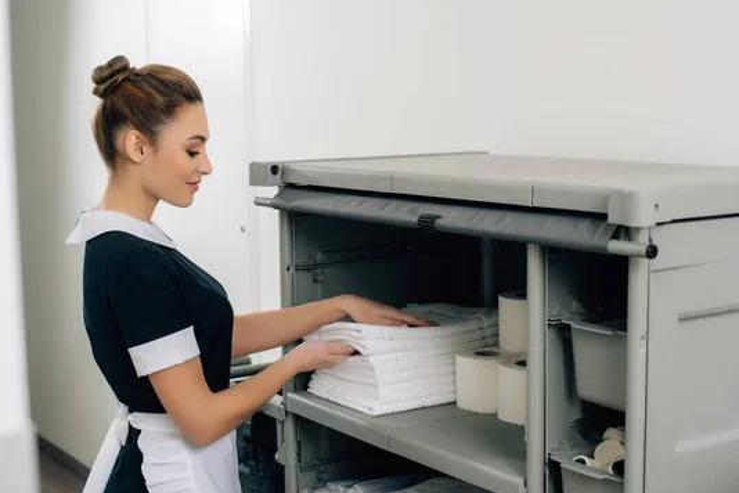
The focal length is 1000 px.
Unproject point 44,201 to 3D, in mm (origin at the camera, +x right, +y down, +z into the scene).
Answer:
(-1424, -197, 4376)

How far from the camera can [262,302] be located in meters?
3.01

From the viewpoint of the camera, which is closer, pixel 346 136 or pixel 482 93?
pixel 482 93

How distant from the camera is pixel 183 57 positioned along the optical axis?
3259 millimetres

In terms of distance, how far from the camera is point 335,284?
1.88 meters

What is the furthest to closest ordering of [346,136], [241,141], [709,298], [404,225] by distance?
[241,141]
[346,136]
[404,225]
[709,298]

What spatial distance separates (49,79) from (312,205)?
9.50ft

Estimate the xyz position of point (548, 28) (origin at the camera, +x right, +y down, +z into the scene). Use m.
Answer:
(0.35, -0.43, 1.97)

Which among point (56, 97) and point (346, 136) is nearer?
point (346, 136)

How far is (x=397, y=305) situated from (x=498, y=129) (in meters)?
0.44

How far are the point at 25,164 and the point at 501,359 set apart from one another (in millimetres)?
3472

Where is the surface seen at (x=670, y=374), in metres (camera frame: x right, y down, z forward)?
(0.36, 0.15, 1.22)

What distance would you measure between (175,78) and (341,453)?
76 cm

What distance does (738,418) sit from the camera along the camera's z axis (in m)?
1.32

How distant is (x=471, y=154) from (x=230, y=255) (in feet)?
4.34

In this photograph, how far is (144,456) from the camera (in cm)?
170

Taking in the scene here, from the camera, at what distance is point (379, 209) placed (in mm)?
1548

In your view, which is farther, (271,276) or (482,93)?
(271,276)

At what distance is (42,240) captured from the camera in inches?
176

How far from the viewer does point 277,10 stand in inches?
110

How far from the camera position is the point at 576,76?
6.31 feet

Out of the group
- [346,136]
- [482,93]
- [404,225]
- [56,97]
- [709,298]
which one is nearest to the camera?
[709,298]

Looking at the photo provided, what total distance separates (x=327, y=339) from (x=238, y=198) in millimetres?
1419
